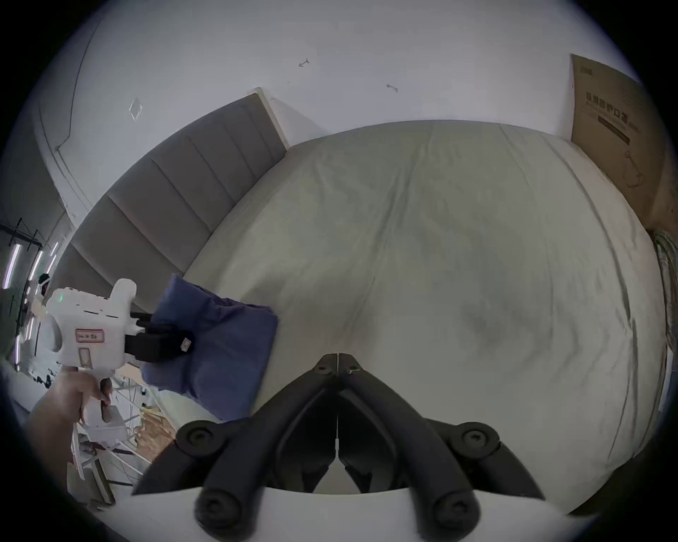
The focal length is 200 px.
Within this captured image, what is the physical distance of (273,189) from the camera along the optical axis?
592mm

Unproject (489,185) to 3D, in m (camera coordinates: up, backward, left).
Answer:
(0.180, -0.314, -0.312)

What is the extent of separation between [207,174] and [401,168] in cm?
60.3

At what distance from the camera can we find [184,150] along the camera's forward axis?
430 millimetres

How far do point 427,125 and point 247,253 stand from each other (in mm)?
791

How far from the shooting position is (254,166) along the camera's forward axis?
711 mm

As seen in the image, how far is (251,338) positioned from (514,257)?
40.3 centimetres

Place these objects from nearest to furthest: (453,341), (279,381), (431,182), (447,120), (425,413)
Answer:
(425,413) → (453,341) → (279,381) → (431,182) → (447,120)

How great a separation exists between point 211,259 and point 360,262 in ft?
1.355

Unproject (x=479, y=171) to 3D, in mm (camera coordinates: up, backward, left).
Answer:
(228, -348, -321)

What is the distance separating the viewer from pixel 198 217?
52.2 centimetres

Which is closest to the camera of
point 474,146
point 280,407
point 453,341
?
point 280,407

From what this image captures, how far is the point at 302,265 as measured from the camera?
0.336 metres

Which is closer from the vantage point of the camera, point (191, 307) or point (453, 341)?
point (453, 341)

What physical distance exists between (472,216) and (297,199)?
1.315 feet

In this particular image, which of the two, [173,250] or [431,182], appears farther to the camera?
[173,250]

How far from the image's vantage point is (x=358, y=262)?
0.301 meters

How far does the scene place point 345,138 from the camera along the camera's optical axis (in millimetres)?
711

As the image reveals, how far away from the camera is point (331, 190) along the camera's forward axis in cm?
45.7

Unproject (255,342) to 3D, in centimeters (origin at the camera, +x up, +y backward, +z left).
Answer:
(-10.2, -26.1, 12.0)

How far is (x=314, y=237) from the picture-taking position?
0.370m

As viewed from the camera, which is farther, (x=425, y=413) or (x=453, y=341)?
(x=453, y=341)

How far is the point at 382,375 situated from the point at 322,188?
440 millimetres
